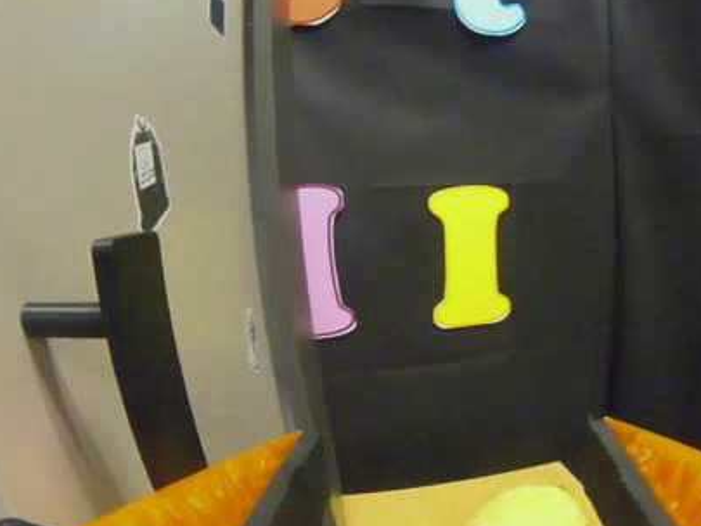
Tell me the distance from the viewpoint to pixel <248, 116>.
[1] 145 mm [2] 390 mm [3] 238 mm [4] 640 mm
2
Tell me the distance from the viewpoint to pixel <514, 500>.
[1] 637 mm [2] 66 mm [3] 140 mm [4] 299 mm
1
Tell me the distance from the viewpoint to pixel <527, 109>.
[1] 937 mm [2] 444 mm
1
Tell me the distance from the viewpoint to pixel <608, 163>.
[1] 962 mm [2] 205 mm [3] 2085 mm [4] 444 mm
1
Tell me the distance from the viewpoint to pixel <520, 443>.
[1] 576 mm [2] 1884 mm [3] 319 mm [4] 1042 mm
4
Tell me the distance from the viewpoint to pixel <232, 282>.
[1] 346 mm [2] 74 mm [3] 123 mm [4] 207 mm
1
